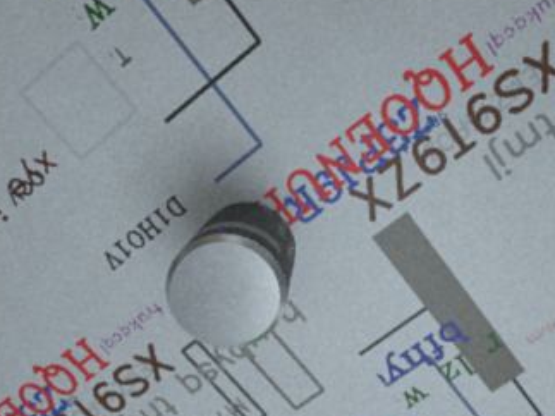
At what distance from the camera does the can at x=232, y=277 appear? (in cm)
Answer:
It's about 34.9 centimetres away.
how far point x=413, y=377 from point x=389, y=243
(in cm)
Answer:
Close to 12.0 centimetres.
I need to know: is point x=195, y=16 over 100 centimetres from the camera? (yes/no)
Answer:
no
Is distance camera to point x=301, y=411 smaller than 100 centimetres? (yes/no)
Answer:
yes
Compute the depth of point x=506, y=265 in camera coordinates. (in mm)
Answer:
Roughly 444 millimetres from the viewpoint.
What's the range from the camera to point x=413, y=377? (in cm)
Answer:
The camera is 46.9 centimetres from point x=413, y=377.
